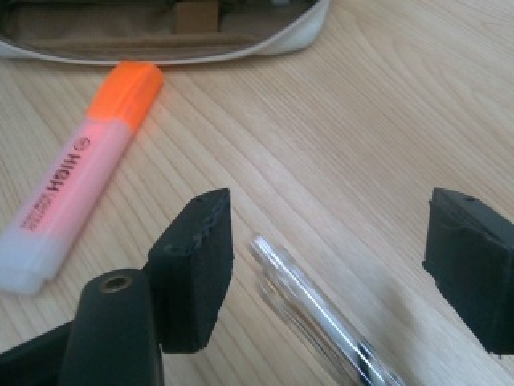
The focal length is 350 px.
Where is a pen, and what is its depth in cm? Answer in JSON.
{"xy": [291, 293], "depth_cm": 13.1}
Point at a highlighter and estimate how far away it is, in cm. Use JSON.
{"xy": [29, 251], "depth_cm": 12.9}
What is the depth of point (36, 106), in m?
0.187
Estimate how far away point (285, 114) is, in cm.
17.5
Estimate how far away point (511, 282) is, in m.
0.067
